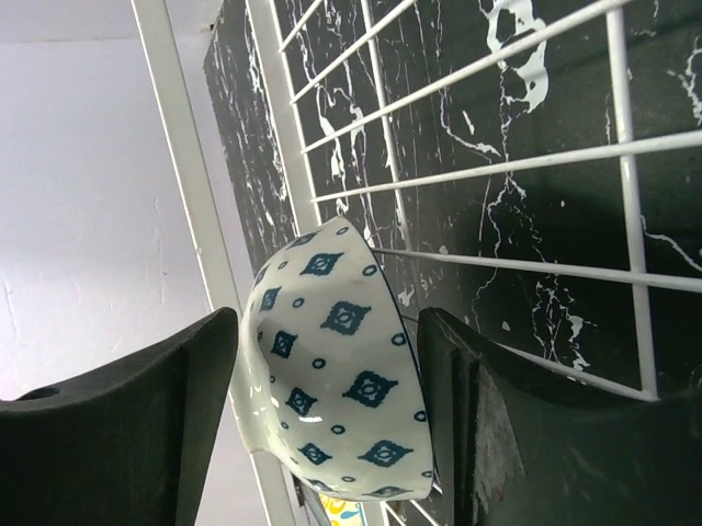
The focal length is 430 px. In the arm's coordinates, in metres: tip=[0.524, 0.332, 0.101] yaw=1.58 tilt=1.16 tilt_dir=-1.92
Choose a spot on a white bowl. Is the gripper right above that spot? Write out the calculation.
White bowl: at (325, 384)
Spot straight below the gripper: (328, 315)
Error right in the picture: about 0.023 m
Error up in the picture: about -0.006 m
Picture right, in the arm's axes = (cos(yaw), sin(yaw)) = (cos(1.58), sin(1.58)) = (-0.009, 1.000)
Picture up, in the arm's axes = (-sin(yaw), cos(yaw)) = (-1.000, -0.009)
Move = error right * picture right + error up * picture up = 0.023 * (-0.009, 1.000) + (-0.006) * (-1.000, -0.009) = (0.006, 0.023) m
New position = tip + move = (0.524, 0.332) + (0.006, 0.023) = (0.530, 0.355) m
Distance to move = sqrt(0.006^2 + 0.023^2) = 0.024 m
Lined up (within 0.02 m)? 0.024 >= 0.02, so no
